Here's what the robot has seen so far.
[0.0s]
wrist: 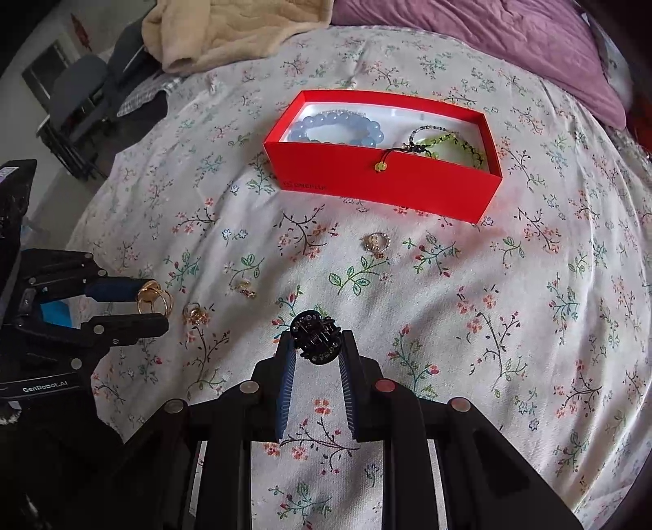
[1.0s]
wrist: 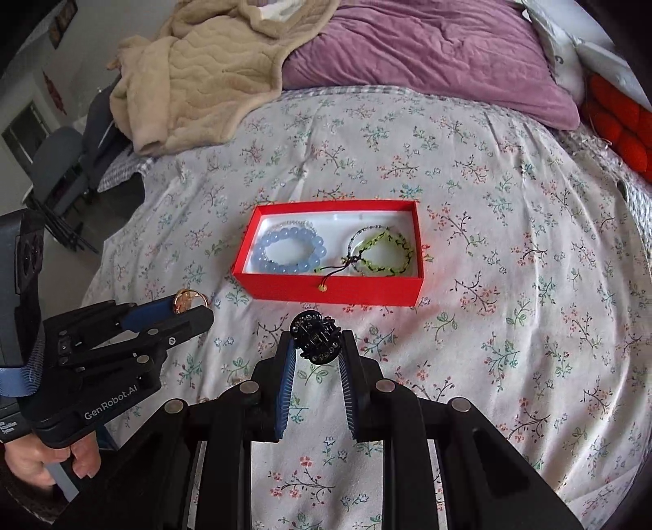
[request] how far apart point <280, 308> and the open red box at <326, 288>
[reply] 2.8 inches
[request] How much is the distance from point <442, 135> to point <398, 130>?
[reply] 2.9 inches
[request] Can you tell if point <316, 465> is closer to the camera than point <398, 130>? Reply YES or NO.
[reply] YES
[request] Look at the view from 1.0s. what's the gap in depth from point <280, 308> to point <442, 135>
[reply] 2.0 inches
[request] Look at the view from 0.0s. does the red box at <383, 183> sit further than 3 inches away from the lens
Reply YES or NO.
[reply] YES
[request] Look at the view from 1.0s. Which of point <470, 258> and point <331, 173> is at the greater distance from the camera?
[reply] point <331, 173>
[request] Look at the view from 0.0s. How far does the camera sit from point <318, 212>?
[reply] 7.8 inches
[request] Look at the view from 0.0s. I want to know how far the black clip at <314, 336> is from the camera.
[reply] 4.4 inches
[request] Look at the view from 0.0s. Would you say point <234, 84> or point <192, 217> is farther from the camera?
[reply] point <234, 84>
